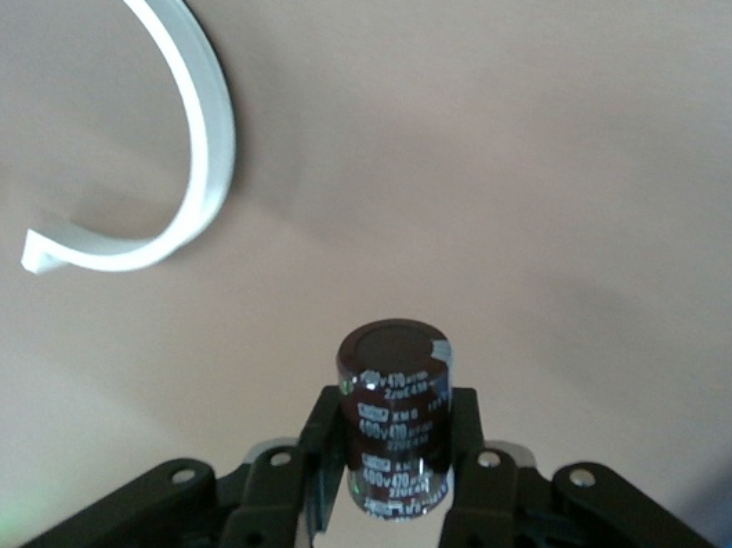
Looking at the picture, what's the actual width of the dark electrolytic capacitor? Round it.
1 in.
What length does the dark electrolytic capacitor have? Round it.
2 in.
